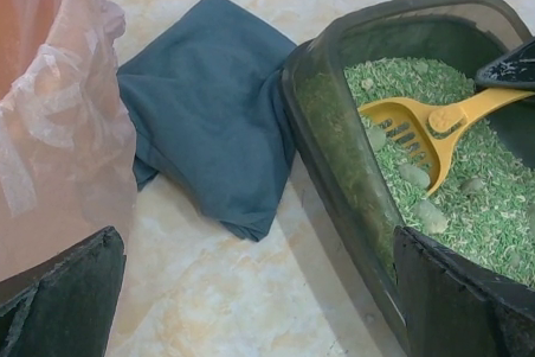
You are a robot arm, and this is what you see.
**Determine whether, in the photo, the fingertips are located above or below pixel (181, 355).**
The fingertips appear above pixel (181, 355) in the photo.

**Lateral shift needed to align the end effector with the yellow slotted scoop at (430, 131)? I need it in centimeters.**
About 15.0 centimeters right, I think.

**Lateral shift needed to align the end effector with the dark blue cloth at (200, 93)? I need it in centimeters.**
About 5.3 centimeters left, I think.

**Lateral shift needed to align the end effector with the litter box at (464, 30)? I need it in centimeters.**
About 21.1 centimeters right, I think.

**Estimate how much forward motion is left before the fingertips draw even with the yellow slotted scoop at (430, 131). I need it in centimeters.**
Roughly 21.4 centimeters.

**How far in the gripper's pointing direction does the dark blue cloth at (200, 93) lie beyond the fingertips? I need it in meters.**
Something like 0.249 meters.

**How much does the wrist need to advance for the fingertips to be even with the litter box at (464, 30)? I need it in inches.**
13.5 inches ahead.

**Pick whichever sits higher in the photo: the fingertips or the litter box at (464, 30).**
The litter box at (464, 30) is higher in the photo.

